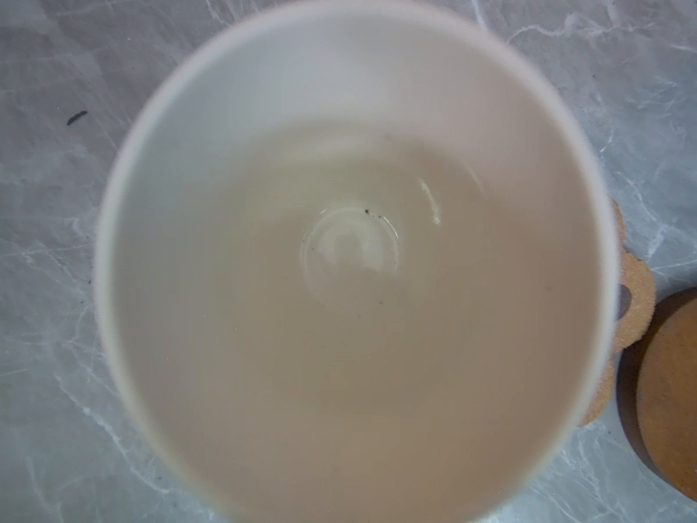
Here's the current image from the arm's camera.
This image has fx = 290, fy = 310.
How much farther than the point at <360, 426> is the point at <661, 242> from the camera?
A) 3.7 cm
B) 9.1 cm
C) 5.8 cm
B
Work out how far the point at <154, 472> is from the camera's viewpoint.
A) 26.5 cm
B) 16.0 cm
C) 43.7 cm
B
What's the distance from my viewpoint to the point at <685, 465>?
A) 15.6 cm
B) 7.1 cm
A
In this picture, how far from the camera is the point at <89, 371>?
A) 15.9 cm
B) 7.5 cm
A
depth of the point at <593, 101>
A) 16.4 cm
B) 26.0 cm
A
